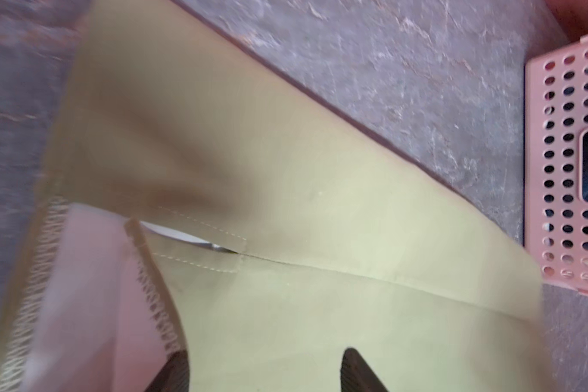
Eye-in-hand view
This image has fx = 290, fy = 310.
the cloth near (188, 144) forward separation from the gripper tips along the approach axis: 0.073 m
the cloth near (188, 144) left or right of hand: left
